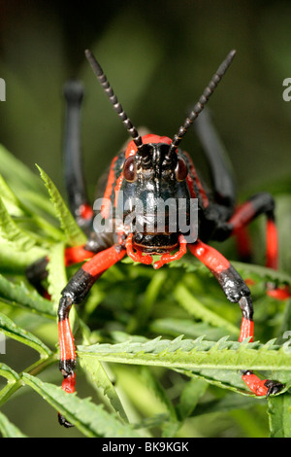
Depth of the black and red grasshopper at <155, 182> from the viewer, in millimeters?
95
